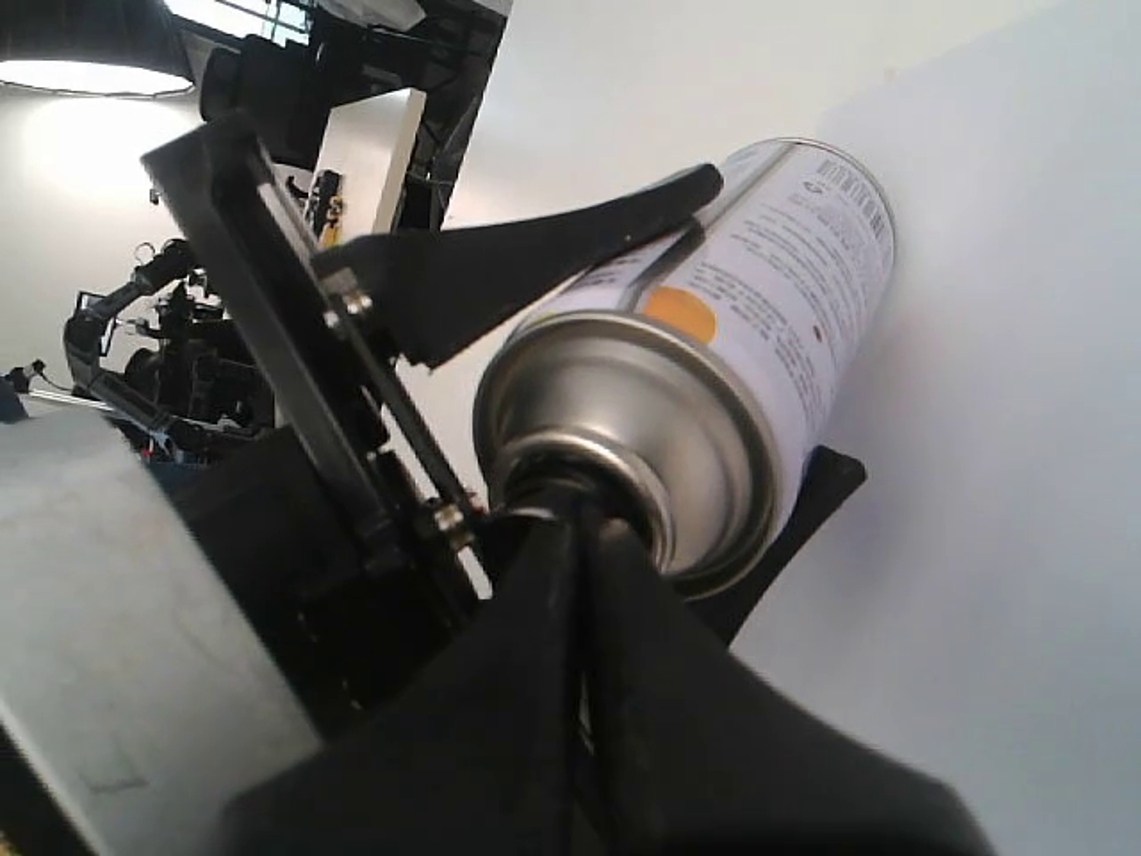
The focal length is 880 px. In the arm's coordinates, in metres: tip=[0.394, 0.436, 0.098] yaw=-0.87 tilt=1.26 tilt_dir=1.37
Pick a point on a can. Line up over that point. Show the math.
Can: pixel (683, 366)
Where the gripper would land: (1089, 705)
Error right in the image: about 0.012 m (measured in the arm's xy plane; from this camera angle, the point appears left of the landing spot)
Error up in the image: about 0.039 m
Image right, in the arm's axes = (cos(yaw), sin(yaw)) = (cos(-0.87), sin(-0.87)) = (0.645, -0.764)
Image up, in the arm's axes = (-sin(yaw), cos(yaw)) = (0.764, 0.645)
Move = error right * image right + error up * image up = 0.012 * (0.645, -0.764) + 0.039 * (0.764, 0.645) = (0.038, 0.016) m
Goal = tip + move = (0.394, 0.436) + (0.038, 0.016) = (0.432, 0.452) m
Length of the move = sqrt(0.038^2 + 0.016^2) = 0.041 m
Lined up to begin with (within 0.02 m)? 0.041 >= 0.02, so no
